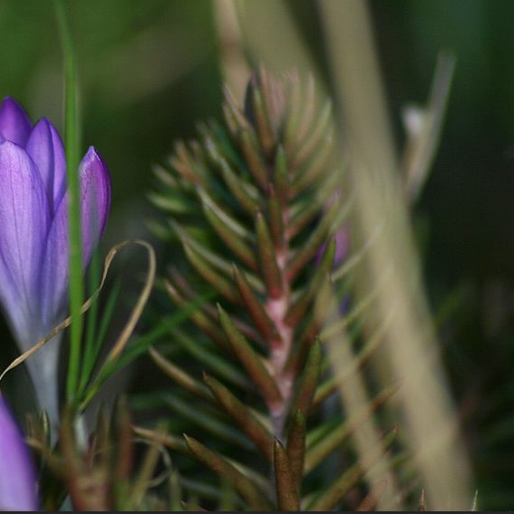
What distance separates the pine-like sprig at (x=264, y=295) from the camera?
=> Approximately 30.9 centimetres.
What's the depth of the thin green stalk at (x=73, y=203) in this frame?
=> Approximately 27.0 centimetres.
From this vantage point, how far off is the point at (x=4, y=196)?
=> Approximately 28.2 centimetres.
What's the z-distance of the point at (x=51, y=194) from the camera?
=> Approximately 29.5 centimetres.
